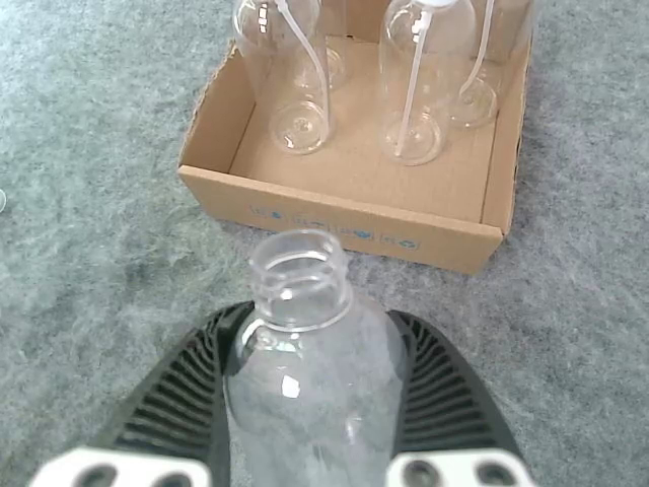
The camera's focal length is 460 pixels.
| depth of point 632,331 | 0.234 meters |
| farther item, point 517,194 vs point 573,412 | point 517,194 |
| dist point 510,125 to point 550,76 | 0.088 meters |
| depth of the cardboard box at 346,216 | 0.220 meters |
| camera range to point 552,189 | 0.269 meters |
